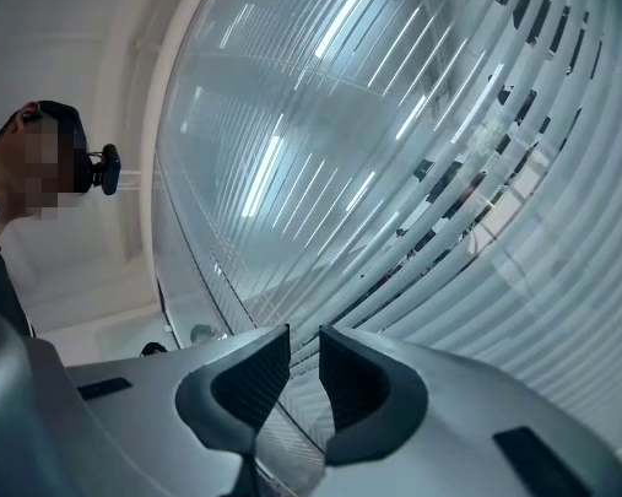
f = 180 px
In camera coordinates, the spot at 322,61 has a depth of 6.5 in.
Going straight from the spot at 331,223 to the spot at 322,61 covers 8.0 in.
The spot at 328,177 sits 7.9 in from the camera.
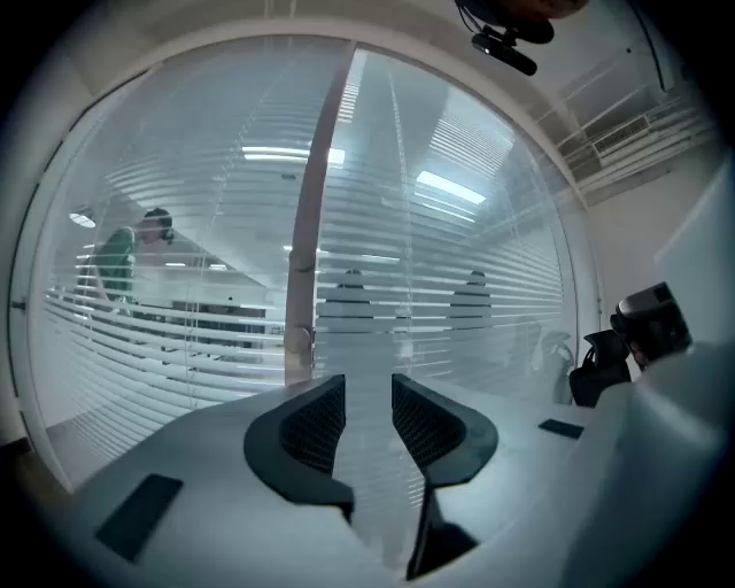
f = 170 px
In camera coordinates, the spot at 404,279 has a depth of 10.3 in.
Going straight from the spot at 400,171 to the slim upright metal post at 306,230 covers 8.1 in.
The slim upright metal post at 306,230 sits 8.0 in from the camera.
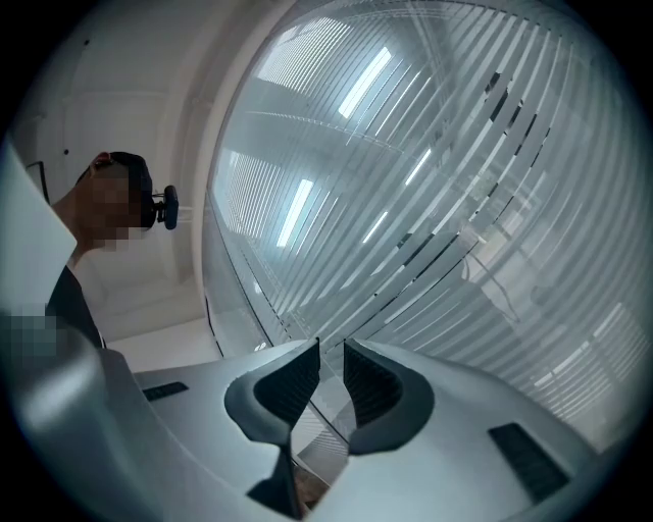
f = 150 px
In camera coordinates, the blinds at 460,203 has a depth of 5.0 in.
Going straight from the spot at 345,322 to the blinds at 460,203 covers 9.0 in.
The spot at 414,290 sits 6.8 in from the camera.
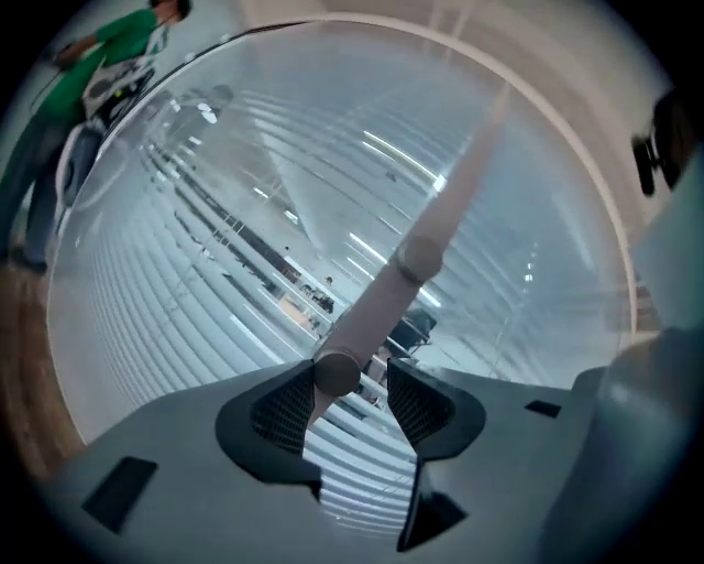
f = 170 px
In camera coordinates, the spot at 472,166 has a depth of 5.3 in.
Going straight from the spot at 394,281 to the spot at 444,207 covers 3.1 in.
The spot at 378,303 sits 4.5 in from the camera.
